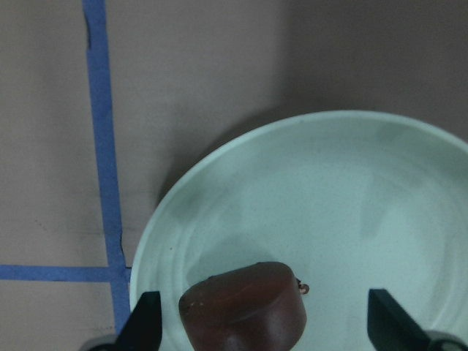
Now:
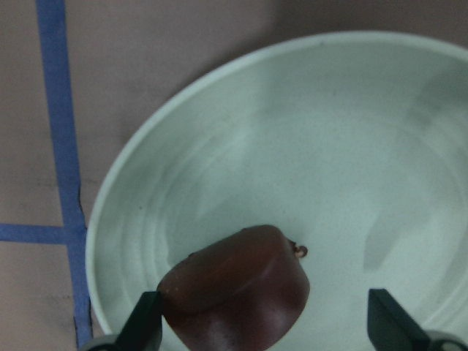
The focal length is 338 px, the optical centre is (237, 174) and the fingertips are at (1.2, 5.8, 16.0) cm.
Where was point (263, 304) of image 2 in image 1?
[274, 326]
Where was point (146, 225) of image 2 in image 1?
[175, 263]
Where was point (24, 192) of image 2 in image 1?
[77, 240]
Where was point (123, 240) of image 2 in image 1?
[157, 276]
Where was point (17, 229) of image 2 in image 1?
[70, 270]
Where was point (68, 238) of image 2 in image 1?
[111, 277]
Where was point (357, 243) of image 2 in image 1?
[351, 270]
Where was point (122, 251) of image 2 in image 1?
[157, 286]
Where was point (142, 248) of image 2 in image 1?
[172, 282]
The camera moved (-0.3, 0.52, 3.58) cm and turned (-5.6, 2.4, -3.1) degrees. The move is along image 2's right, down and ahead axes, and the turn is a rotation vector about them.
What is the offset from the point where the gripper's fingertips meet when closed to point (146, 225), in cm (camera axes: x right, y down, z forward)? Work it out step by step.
In image 1: (175, 263)
Lens distortion: small
Corrected for the turn = (175, 263) rotated by (5.6, -2.4, 3.1) degrees = (158, 225)
Shift in x = 158 − 146 = 12 px
Pixels from centre = 158 − 237 = -79 px
Depth = (focal length × move right − pixels from centre × move ahead) ÷ shift = (338 × (-0.3) − (-79) × 3.58) ÷ 12 = (-101.4 − (-282.82)) ÷ 12 = 181.42 ÷ 12 = 15.1 cm
Right of the camera = (x − centre x) × depth ÷ focal length = (146 − 237) × 15.1 ÷ 338 = -4.1 cm
Down from the camera = (y − centre y) × depth ÷ focal length = (225 − 174) × 15.1 ÷ 338 = 2.3 cm
Offset = (right, down, depth) − fingertips = (-4.1, 2.3, 15.1) − (1.2, 5.8, 16.0) = (-5.3, -3.5, -0.9) cm
Would closing now pinch that exact spot? no
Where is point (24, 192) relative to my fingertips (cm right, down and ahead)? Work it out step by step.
In image 1: (77, 240)
Lens distortion: small
Corrected for the turn = (77, 240) rotated by (5.6, -2.4, 3.1) degrees = (59, 198)
Shift in x = 59 − 24 = 35 px
Pixels from centre = 59 − 237 = -178 px
Depth = (focal length × move right − pixels from centre × move ahead) ÷ shift = (338 × (-0.3) − (-178) × 3.58) ÷ 35 = (-101.4 − (-637.24)) ÷ 35 = 535.84 ÷ 35 = 15.3 cm
Right of the camera = (x − centre x) × depth ÷ focal length = (24 − 237) × 15.3 ÷ 338 = -9.6 cm
Down from the camera = (y − centre y) × depth ÷ focal length = (192 − 174) × 15.3 ÷ 338 = 0.8 cm
Offset = (right, down, depth) − fingertips = (-9.6, 0.8, 15.3) − (1.2, 5.8, 16.0) = (-10.8, -5.0, -0.7) cm
Would closing now pinch that exact spot? no
